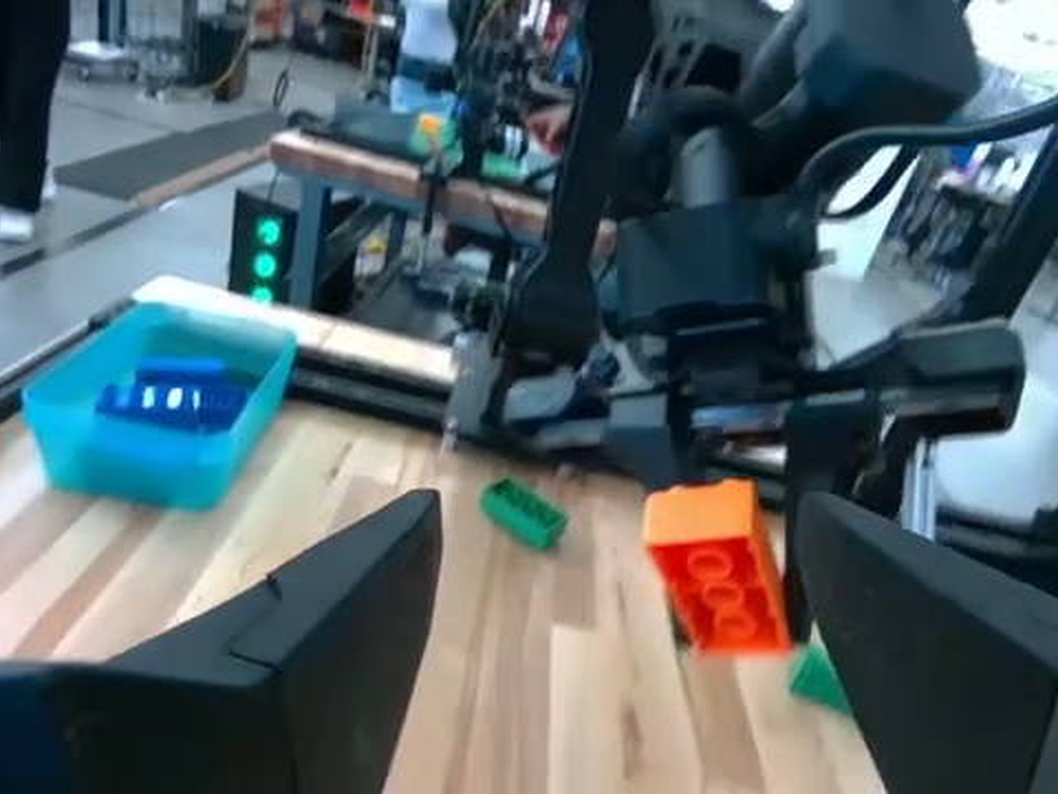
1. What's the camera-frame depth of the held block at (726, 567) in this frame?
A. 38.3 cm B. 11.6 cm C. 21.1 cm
C
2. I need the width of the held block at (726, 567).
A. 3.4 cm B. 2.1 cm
A
